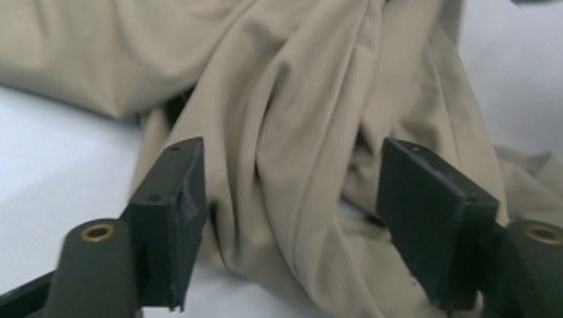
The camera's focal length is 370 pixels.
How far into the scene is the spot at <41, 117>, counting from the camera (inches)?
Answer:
About 5.8in from the camera.
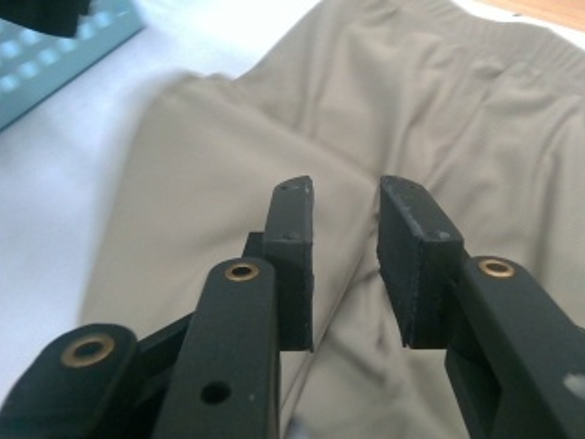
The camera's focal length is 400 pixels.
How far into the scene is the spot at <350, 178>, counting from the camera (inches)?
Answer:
About 7.8in from the camera.
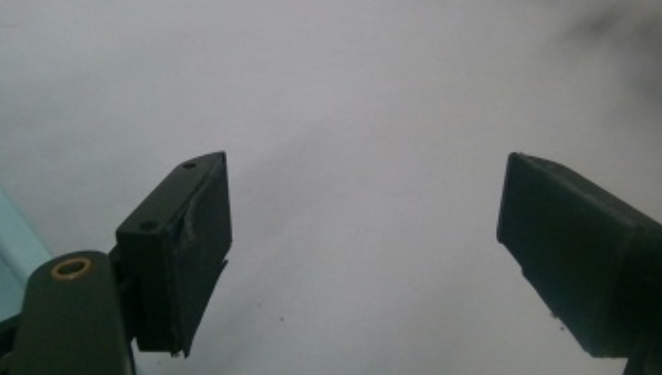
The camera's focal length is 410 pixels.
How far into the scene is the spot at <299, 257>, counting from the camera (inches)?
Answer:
About 6.9in from the camera.
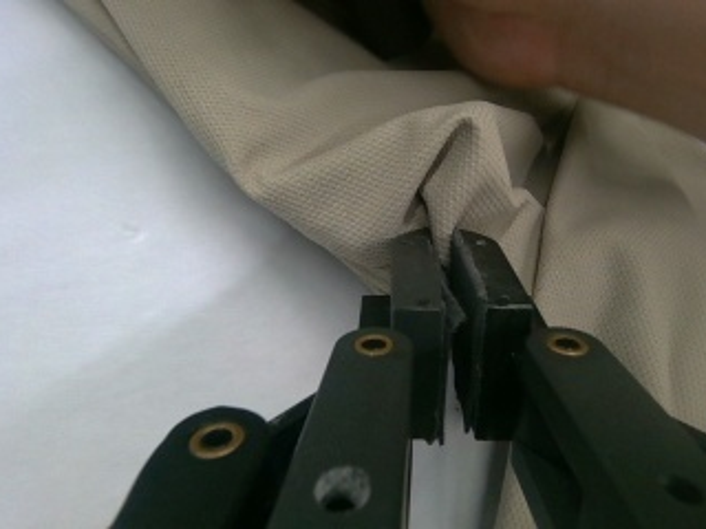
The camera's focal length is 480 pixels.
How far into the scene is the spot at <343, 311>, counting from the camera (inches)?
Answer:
About 4.8in from the camera.
